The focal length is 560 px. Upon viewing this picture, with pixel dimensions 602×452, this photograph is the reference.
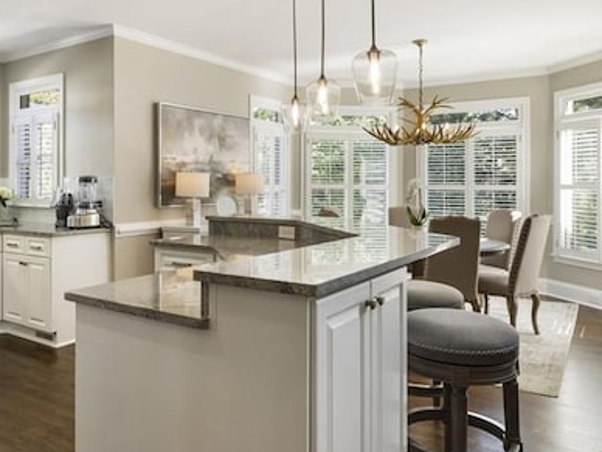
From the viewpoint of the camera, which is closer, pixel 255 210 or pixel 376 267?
pixel 376 267

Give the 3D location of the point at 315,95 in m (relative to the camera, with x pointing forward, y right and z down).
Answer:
(3.69, 0.08, -0.85)

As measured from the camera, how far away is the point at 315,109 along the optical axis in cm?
379

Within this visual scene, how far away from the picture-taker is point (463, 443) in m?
2.08

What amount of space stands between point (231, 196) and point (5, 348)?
2914 millimetres

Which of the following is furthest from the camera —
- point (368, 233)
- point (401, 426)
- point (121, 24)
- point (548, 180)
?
point (548, 180)

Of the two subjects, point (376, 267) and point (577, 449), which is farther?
point (577, 449)

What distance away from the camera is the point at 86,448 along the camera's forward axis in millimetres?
1746

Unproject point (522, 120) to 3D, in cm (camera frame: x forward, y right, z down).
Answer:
(740, 272, -131)

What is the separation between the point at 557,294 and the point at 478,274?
260 cm

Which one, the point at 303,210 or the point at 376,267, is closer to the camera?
the point at 376,267

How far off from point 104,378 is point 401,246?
118 cm

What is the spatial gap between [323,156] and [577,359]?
4347mm

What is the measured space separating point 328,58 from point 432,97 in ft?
7.27

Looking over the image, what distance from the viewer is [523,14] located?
5.07 meters

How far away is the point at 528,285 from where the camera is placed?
5.23 m

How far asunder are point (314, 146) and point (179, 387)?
6574 millimetres

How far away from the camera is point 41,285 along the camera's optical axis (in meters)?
4.42

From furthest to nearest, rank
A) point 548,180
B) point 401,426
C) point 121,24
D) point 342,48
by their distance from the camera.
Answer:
point 548,180
point 342,48
point 121,24
point 401,426

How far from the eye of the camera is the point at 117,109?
4810 mm

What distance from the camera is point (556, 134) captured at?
7.10 meters

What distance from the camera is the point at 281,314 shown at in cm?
137

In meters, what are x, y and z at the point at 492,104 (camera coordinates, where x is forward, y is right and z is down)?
(7.55, 2.41, -1.55)
